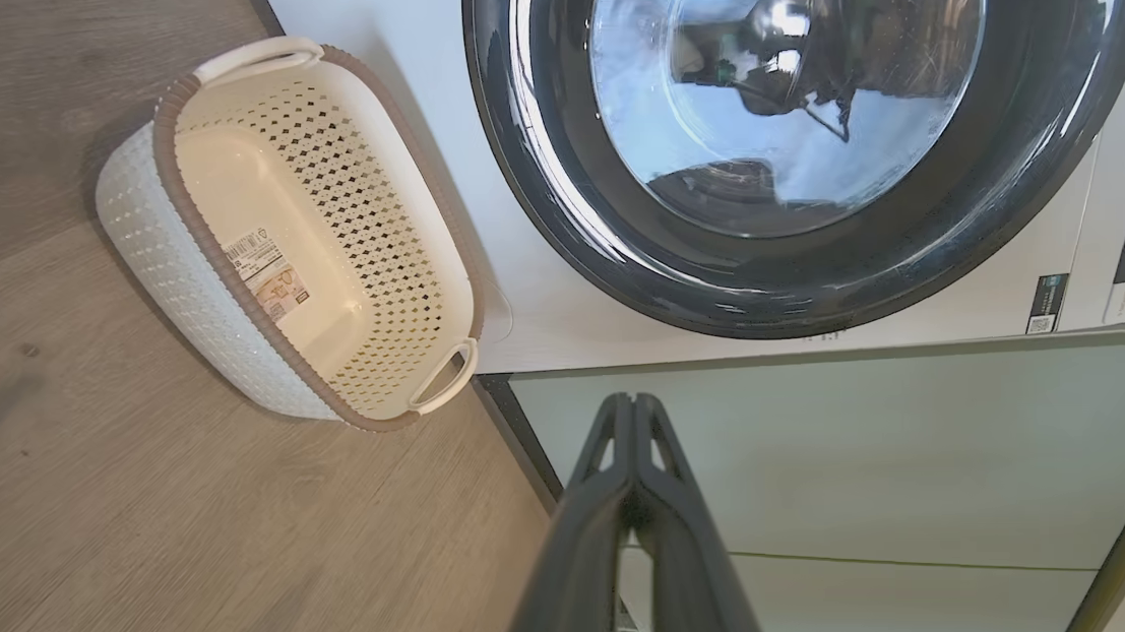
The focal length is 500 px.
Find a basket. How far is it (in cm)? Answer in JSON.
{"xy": [280, 227], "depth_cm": 48.0}
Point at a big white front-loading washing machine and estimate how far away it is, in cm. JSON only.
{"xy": [782, 169], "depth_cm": 44.4}
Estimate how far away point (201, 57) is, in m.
0.42
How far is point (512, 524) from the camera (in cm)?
81.5
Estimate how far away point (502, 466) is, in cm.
80.1
